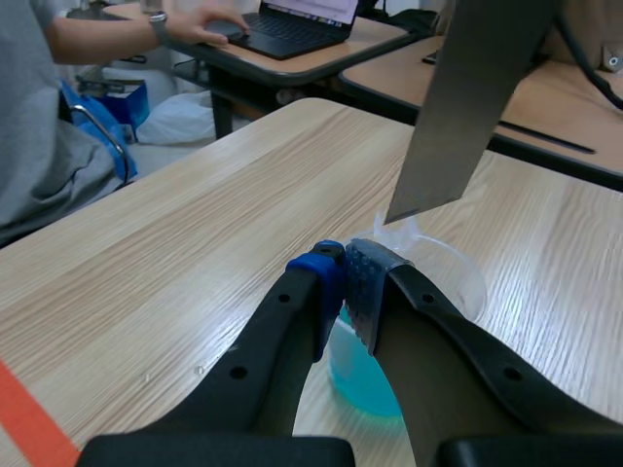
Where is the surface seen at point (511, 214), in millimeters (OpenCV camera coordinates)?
(210, -29, 404)

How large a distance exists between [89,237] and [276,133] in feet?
0.90

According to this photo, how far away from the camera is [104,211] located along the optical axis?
1.253ft

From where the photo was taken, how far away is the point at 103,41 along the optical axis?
772mm

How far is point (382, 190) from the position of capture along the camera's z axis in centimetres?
43.0

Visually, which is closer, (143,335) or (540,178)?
(143,335)

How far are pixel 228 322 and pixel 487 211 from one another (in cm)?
29.1

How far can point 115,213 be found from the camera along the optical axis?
380 mm

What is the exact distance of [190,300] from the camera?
0.30 m

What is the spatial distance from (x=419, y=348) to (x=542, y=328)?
266mm

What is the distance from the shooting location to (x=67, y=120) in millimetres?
764

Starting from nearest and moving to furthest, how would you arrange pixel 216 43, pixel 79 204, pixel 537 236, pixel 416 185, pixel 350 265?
1. pixel 350 265
2. pixel 416 185
3. pixel 537 236
4. pixel 79 204
5. pixel 216 43

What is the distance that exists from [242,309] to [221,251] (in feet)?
0.23

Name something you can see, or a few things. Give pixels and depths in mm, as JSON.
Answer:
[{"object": "laptop", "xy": [292, 19], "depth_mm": 953}]

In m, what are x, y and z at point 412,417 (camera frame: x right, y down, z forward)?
(0.023, 0.042, 0.091)

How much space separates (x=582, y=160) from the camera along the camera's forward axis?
496 mm

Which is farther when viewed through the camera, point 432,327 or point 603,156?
point 603,156

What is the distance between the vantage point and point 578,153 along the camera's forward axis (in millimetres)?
510
